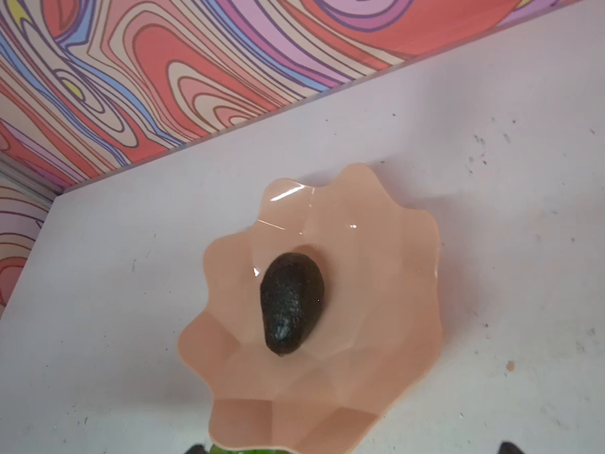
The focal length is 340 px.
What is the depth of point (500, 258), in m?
0.31
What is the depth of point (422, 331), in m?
0.26
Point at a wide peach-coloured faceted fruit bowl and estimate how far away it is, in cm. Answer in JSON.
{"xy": [303, 401], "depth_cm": 29.5}
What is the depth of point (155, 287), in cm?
46.9
